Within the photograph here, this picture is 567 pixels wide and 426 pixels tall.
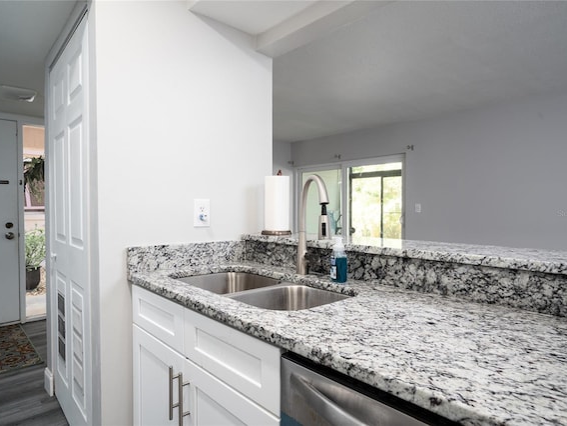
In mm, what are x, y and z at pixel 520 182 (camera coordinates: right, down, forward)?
(2822, -363, 4355)

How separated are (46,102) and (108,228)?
4.53 feet

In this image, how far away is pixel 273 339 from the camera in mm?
799

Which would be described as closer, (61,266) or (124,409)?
(124,409)

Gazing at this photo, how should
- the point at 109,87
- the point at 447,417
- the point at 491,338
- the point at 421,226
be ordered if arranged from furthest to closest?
the point at 421,226
the point at 109,87
the point at 491,338
the point at 447,417

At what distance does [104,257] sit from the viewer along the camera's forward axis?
145 centimetres

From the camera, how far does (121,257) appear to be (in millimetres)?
1495

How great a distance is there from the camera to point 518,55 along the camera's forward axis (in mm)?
3019

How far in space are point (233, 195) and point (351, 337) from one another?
1.20 meters

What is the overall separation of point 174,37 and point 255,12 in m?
0.40

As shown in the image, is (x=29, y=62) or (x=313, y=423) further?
(x=29, y=62)

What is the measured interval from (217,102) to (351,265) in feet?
3.37

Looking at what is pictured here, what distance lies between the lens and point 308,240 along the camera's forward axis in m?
1.56

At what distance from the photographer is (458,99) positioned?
4.26 metres

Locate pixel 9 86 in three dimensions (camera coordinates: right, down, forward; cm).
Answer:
(-214, -99, 275)

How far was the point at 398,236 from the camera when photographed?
5.61 meters

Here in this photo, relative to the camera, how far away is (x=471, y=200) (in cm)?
475

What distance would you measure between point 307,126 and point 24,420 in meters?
4.82

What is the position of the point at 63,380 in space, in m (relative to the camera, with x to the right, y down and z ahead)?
(-1.26, 0.95, 2.01)

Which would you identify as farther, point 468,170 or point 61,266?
point 468,170

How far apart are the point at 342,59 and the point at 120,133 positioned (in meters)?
2.17

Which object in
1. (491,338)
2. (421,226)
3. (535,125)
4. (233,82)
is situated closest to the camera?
(491,338)

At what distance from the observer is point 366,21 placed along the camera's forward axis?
2.42 m
